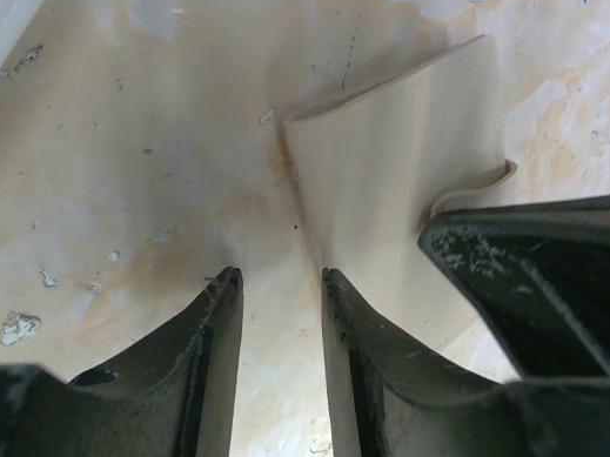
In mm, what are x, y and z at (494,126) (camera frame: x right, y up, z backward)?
(67, 37, -184)

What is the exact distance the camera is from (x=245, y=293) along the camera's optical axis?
0.517ft

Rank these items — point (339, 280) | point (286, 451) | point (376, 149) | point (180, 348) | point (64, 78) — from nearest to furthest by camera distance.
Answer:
1. point (180, 348)
2. point (64, 78)
3. point (339, 280)
4. point (376, 149)
5. point (286, 451)

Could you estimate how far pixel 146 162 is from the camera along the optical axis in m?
0.127

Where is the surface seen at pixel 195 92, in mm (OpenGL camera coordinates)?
(-28, 35, -128)

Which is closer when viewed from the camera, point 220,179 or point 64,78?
point 64,78

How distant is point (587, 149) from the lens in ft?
0.763

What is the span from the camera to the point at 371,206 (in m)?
0.164

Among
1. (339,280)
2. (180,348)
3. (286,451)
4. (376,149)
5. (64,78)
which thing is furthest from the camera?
(286,451)

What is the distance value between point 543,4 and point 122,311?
0.180 meters

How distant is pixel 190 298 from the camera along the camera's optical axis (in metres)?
0.148

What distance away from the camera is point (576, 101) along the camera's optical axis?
217 mm

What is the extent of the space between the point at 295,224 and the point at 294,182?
1.4cm

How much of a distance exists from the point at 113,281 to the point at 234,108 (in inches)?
2.22

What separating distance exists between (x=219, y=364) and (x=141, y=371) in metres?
0.025

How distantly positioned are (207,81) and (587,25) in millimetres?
162

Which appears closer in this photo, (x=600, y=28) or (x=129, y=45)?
(x=129, y=45)

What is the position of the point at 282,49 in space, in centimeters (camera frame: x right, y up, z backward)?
(-0.6, 4.9, -13.7)

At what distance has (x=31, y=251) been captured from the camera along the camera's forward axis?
0.119 meters

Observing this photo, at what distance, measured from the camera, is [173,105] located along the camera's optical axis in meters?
0.126

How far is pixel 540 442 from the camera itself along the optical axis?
1.31 inches

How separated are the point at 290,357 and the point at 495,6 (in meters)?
0.140

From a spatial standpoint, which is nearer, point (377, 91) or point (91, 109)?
point (91, 109)
